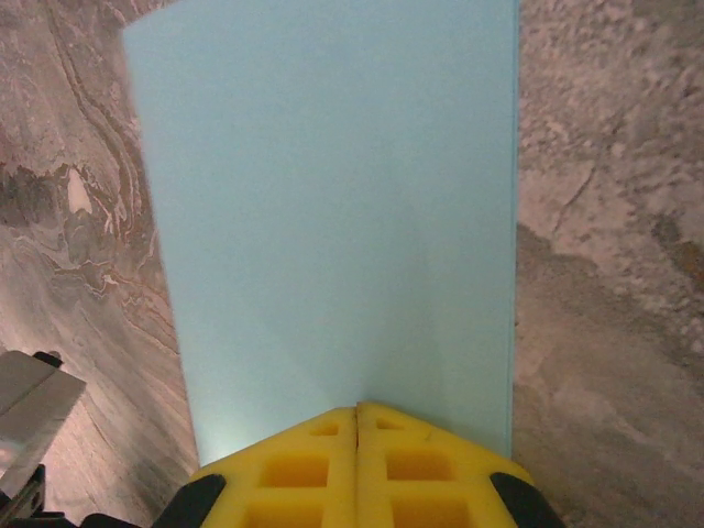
Who's farther from the camera here, the paper at (330, 221) or the spot at (92, 196)?
A) the spot at (92, 196)
B) the paper at (330, 221)

A

So how far away from us is the spot at (463, 66) in this picture?
A) 11cm
B) 7cm

B

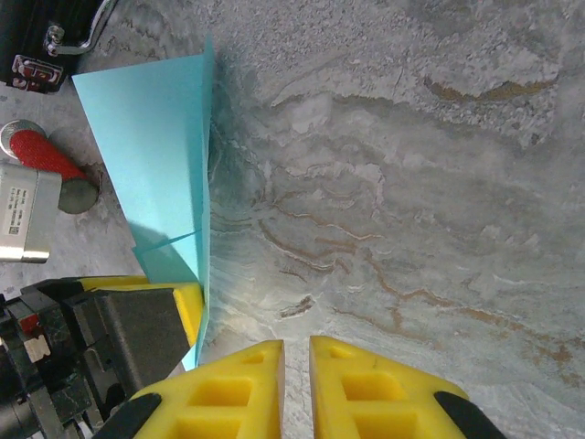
Who's farther from the camera here, the spot at (536, 326) or the spot at (227, 266)?
A) the spot at (227, 266)
B) the spot at (536, 326)

A

So how far away from us is the paper plane at (160, 155) in this picture?
A) 32cm
B) 12cm
C) 20cm
D) 53cm

C

